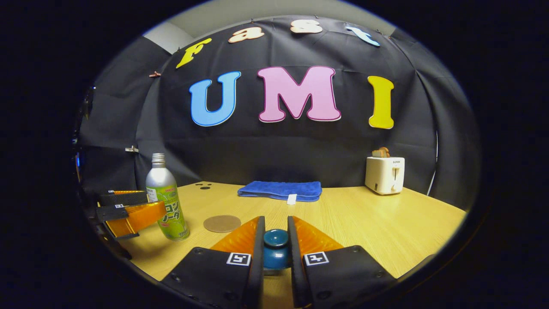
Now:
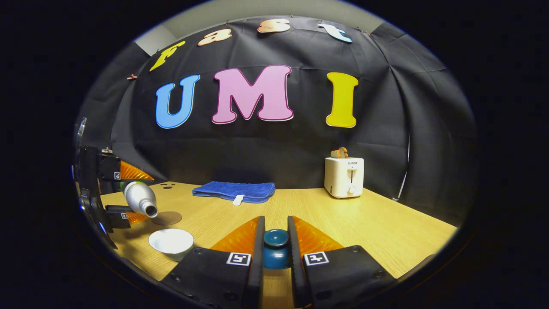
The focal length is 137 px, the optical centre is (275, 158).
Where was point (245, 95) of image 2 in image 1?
[293, 94]
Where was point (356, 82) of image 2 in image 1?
[392, 86]
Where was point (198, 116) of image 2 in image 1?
[241, 115]
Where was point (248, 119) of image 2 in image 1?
[298, 118]
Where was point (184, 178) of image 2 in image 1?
[222, 178]
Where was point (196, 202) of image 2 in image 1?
[246, 203]
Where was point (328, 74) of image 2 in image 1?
[369, 78]
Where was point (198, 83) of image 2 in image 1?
[239, 80]
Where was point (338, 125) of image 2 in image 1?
[379, 127]
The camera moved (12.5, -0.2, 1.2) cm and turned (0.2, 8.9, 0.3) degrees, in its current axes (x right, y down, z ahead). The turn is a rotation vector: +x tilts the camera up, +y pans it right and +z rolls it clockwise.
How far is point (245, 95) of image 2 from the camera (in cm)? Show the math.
Same point in image 1: (293, 94)
Lens distortion: too large to triangulate
Depth by eye ~ 54.5 cm
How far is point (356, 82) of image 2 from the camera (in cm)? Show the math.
Same point in image 1: (392, 86)
Lens distortion: too large to triangulate
Depth by eye ~ 48.8 cm
